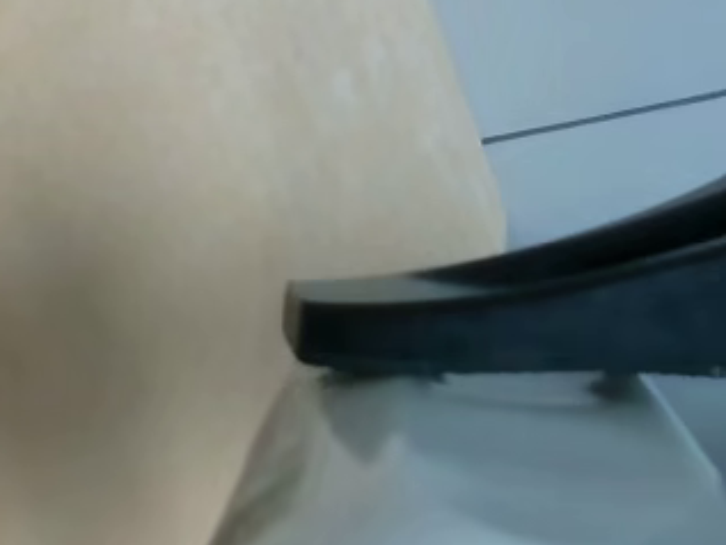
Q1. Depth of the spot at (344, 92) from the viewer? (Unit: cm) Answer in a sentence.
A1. In camera coordinates, the spot at (344, 92) has a depth of 52.7 cm.

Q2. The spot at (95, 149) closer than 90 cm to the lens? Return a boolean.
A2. true

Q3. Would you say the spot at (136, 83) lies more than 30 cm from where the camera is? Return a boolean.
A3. true

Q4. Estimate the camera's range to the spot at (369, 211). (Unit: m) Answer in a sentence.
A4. Looking through the camera, the spot at (369, 211) is about 0.532 m away.

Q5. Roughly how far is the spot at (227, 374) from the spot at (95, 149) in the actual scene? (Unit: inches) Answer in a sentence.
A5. The Euclidean distance from the spot at (227, 374) to the spot at (95, 149) measures 3.3 in.

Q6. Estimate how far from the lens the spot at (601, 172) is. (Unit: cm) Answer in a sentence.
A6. The spot at (601, 172) is at a depth of 75.6 cm.

